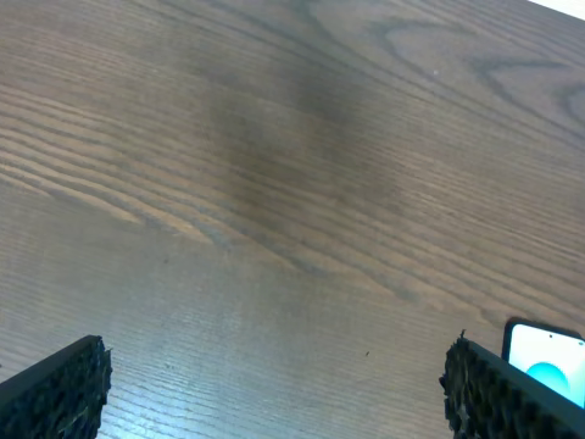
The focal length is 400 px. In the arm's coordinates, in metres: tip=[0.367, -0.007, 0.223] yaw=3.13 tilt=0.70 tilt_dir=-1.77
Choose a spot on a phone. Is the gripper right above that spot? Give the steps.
Phone: at (544, 349)
Going straight down, the gripper lands at: (235, 327)
Error right in the picture ≈ 0.266 m
Error up in the picture ≈ -0.019 m
Picture right, in the arm's axes = (cos(yaw), sin(yaw)) = (cos(3.13), sin(3.13)) = (-1.000, 0.012)
Picture up, in the arm's axes = (-sin(yaw), cos(yaw)) = (-0.012, -1.000)
Move = error right * picture right + error up * picture up = 0.266 * (-1.000, 0.012) + (-0.019) * (-0.012, -1.000) = (-0.266, 0.022) m
New position = tip + move = (0.367, -0.007) + (-0.266, 0.022) = (0.101, 0.015) m
Length of the move = sqrt((-0.266)^2 + 0.022^2) = 0.267 m
Lined up (within 0.02 m)? 0.267 >= 0.02, so no
